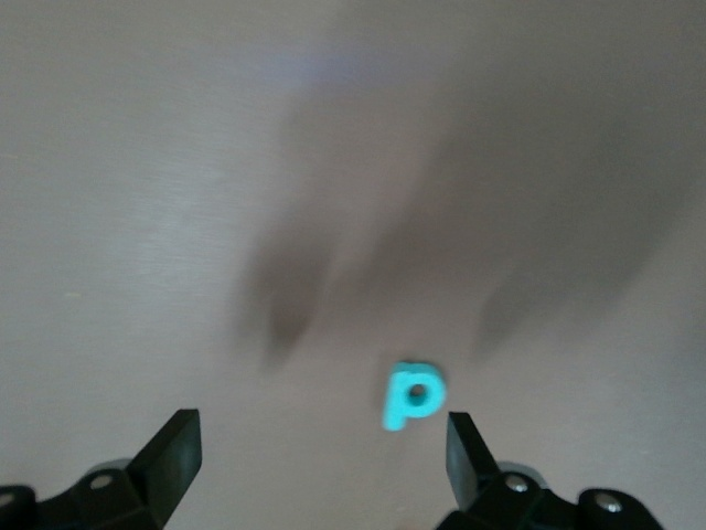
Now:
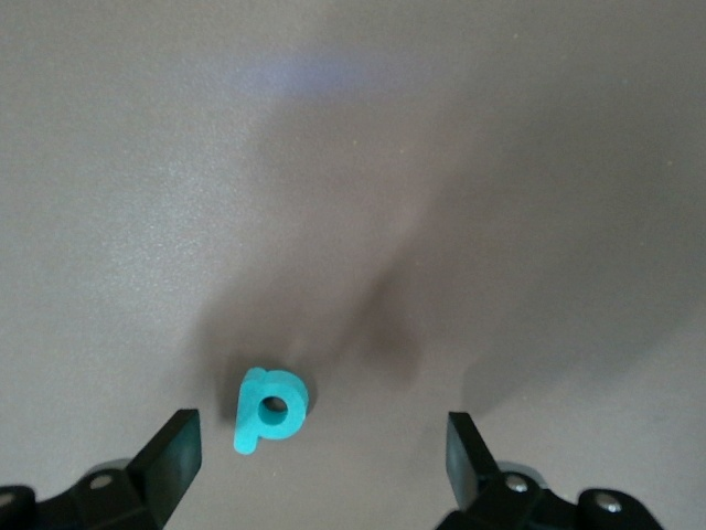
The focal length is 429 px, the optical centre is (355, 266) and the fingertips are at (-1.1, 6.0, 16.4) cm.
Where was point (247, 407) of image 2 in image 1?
[396, 394]
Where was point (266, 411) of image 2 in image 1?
[409, 396]
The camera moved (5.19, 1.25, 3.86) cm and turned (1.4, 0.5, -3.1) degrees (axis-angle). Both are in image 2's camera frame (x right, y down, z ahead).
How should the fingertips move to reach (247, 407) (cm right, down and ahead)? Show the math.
Match in image 1: (396, 394)
Lens distortion: small
With the camera's turn undone = (396, 394) rotated by (-1.4, -0.5, 3.1) degrees = (385, 407)
Parallax in x = 385 - 247 = 138 px
Pixels from centre = 385 - 355 = 30 px
Depth = (focal length * move right - pixels from centre * move ahead) / parallax = (429 * 5.19 - 30 * 3.86) / 138 = (2226.51 - 115.8) / 138 = 2110.71 / 138 = 15.3 cm
Right of the camera = (x - centre x) * depth / focal length = (247 - 355) * 15.3 / 429 = -3.9 cm
Down from the camera = (y - centre y) * depth / focal length = (407 - 266) * 15.3 / 429 = 5.0 cm
Offset = (right, down, depth) - fingertips = (-3.9, 5.0, 15.3) - (-1.1, 6.0, 16.4) = (-2.8, -1.0, -1.1) cm
Would the fingertips close on that exact spot? maybe
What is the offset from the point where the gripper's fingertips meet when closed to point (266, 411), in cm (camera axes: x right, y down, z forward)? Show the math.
Match in image 1: (409, 396)
Lens distortion: small
With the camera's turn undone = (409, 396) rotated by (-1.4, -0.5, 3.1) degrees = (398, 410)
Parallax in x = 398 - 266 = 132 px
Pixels from centre = 398 - 355 = 43 px
Depth = (focal length * move right - pixels from centre * move ahead) / parallax = (429 * 5.19 - 43 * 3.86) / 132 = (2226.51 - 165.98) / 132 = 2060.53 / 132 = 15.6 cm
Right of the camera = (x - centre x) * depth / focal length = (266 - 355) * 15.6 / 429 = -3.2 cm
Down from the camera = (y - centre y) * depth / focal length = (411 - 266) * 15.6 / 429 = 5.3 cm
Offset = (right, down, depth) - fingertips = (-3.2, 5.3, 15.6) - (-1.1, 6.0, 16.4) = (-2.1, -0.7, -0.8) cm
Would the fingertips close on that exact spot? maybe
